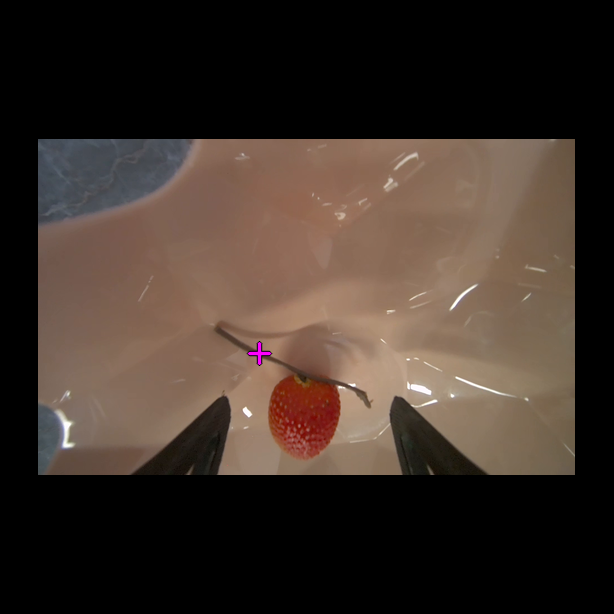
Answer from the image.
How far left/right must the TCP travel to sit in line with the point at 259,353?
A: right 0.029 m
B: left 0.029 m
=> B
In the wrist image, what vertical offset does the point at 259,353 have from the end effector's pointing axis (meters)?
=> Up 0.010 m
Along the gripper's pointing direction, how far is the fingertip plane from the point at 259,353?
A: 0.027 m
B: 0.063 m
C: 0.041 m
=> A
